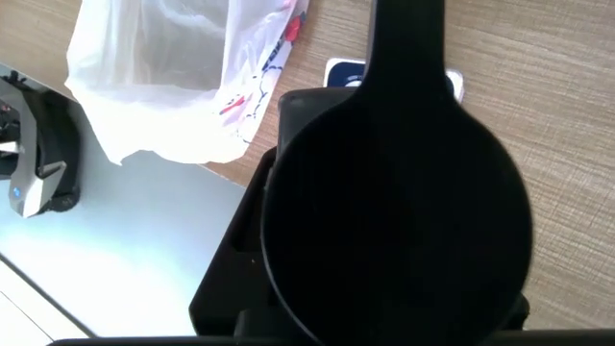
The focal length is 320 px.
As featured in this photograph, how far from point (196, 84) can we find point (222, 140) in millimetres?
91

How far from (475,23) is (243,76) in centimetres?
19.1

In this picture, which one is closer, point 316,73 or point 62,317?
point 316,73

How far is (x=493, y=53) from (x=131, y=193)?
4.976ft

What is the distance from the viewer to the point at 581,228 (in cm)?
22.0

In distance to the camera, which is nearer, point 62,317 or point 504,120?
point 504,120

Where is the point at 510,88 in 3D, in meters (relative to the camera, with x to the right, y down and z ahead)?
(0.149, -0.060, 0.230)

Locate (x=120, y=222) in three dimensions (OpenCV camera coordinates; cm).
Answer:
(-88.0, 24.3, 146.7)

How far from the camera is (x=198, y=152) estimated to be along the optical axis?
1.076 ft

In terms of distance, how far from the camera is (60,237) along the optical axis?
67.99 inches

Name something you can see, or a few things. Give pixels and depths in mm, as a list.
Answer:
- scanner (342, 71): 220 mm
- bag (164, 78): 372 mm

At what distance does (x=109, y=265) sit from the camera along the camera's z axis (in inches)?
61.80

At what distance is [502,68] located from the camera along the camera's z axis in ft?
0.757

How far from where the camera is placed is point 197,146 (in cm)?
32.1

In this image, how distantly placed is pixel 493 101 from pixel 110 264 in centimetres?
182.3

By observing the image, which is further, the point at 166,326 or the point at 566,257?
the point at 166,326

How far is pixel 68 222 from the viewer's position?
1659 millimetres

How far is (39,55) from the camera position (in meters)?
0.472
